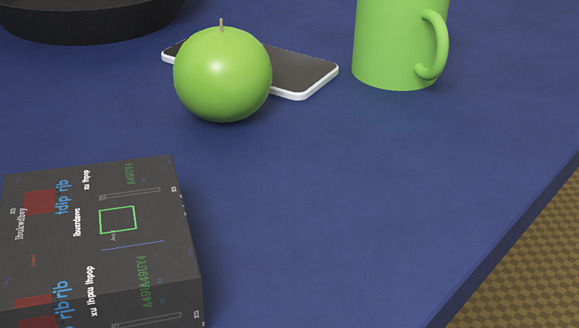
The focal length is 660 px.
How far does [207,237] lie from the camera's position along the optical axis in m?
0.415

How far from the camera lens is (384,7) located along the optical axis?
0.557 m

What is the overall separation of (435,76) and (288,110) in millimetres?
128

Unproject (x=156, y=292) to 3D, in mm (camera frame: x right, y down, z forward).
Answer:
(-65, 62, 320)

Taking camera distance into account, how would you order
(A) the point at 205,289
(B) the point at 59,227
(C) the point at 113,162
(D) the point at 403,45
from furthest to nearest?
(D) the point at 403,45
(C) the point at 113,162
(A) the point at 205,289
(B) the point at 59,227

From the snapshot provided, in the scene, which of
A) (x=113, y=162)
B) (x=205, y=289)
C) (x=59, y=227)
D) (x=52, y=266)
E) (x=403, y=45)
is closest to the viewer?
(x=52, y=266)

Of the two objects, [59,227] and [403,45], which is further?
[403,45]

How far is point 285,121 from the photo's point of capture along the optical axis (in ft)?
1.779

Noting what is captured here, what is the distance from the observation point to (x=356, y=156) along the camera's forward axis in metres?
0.499

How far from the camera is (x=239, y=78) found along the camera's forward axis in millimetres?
494

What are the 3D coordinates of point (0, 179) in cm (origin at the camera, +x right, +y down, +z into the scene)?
(-20.4, 1.1, 46.3)

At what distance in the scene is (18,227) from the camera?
350 millimetres

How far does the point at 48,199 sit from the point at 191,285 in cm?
10.7

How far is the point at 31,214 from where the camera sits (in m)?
0.360

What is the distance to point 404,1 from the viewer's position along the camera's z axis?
1.801 feet

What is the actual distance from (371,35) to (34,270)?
0.363m

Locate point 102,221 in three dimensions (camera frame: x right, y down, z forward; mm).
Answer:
(-101, 31, 356)

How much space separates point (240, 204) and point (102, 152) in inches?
4.90

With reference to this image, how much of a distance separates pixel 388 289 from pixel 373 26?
0.272m

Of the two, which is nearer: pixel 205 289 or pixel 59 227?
pixel 59 227

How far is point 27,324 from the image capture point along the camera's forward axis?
1.014ft

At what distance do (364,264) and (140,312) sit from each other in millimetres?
140

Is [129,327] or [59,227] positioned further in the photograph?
[59,227]
